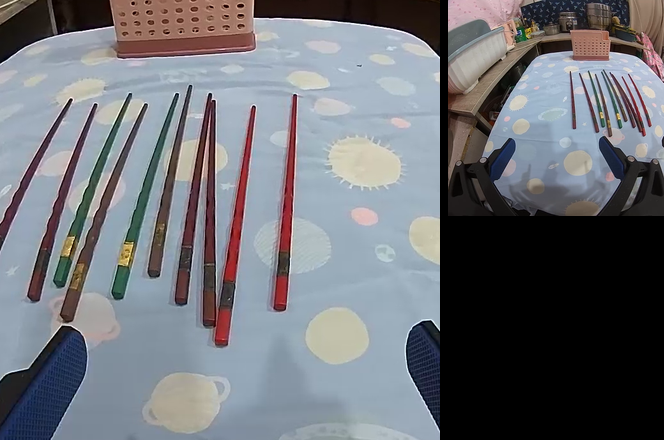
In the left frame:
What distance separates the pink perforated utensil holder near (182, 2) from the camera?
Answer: 43.3 cm
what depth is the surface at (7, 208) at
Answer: 29.6 cm
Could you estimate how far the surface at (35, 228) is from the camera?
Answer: 28.1 cm
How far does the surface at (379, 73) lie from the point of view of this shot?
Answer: 42.6 cm
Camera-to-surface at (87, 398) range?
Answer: 19.0 cm
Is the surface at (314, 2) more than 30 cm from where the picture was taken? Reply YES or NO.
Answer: YES
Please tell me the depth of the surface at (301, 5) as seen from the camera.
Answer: 86.6 cm
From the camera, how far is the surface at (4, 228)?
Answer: 28.0 cm
